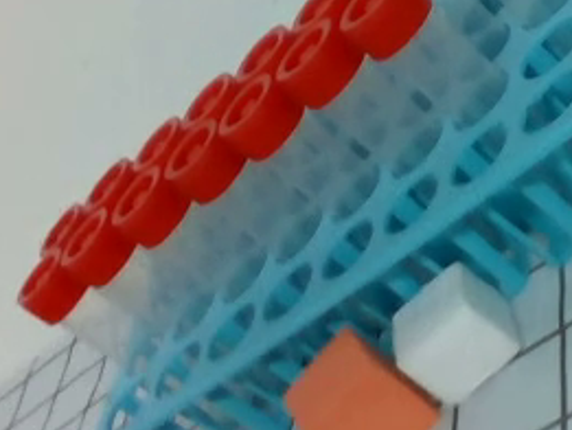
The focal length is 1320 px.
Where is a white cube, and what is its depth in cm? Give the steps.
Position in the image: (456, 334)
Edges: (413, 376), (497, 293)
Span in pixels = √((497 − 413)² + (376 − 293)²) = 118 px
Real span ≈ 4.1 cm
Depth = focal length × real span ÷ span in pixels = 1320 × 4.1 ÷ 118 = 45.9 cm
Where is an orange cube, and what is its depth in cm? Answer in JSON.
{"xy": [353, 406], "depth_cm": 45.3}
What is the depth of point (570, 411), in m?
0.410
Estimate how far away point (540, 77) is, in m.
0.451
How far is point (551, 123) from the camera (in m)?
0.424
